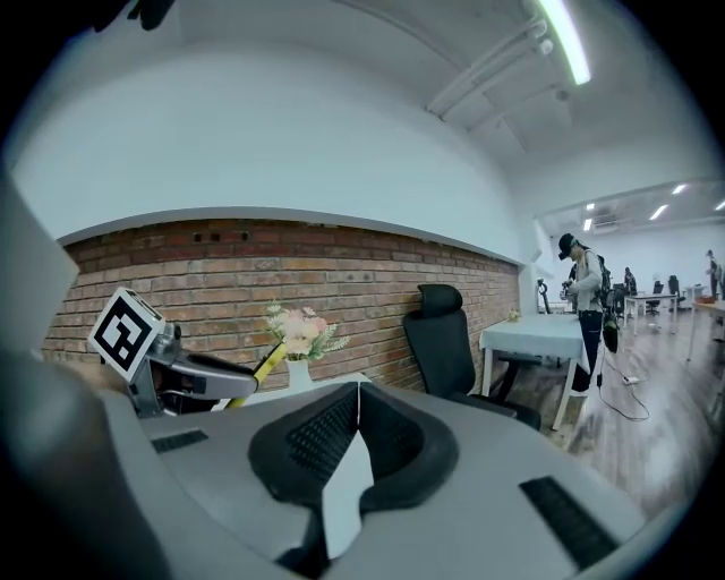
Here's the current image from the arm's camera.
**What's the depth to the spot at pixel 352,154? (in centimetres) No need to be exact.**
65

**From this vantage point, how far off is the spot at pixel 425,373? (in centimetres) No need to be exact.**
70

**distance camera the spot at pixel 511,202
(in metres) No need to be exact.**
1.67

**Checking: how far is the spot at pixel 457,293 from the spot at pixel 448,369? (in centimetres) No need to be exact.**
41

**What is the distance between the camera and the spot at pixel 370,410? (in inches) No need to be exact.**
4

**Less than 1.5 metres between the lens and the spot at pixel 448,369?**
yes

